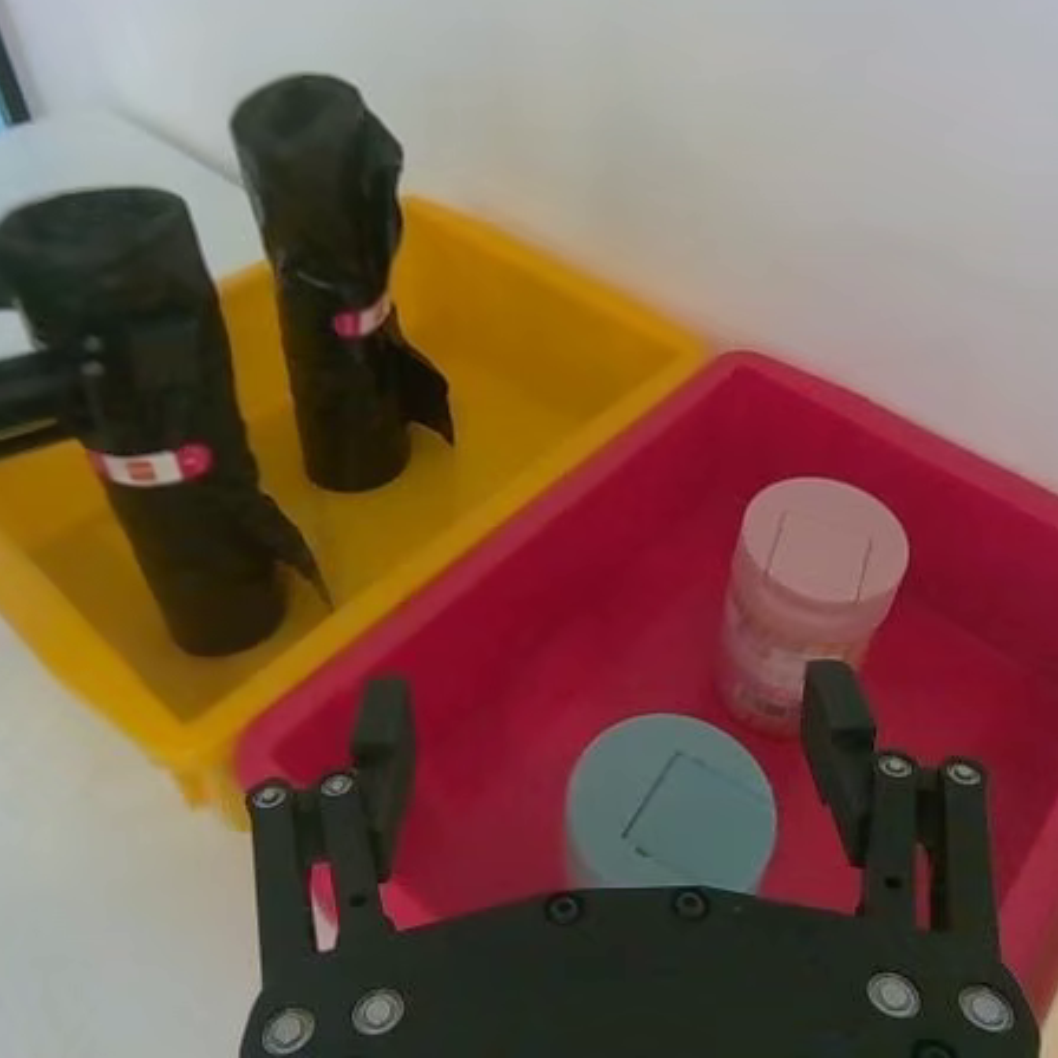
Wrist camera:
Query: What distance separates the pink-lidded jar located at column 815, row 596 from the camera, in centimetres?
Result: 26.1
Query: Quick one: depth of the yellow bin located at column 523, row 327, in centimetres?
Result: 41.1
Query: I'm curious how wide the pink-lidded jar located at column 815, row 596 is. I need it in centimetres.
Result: 4.6
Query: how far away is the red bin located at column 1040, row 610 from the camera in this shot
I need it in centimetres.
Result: 31.8
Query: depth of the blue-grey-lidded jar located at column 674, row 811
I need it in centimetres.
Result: 21.1
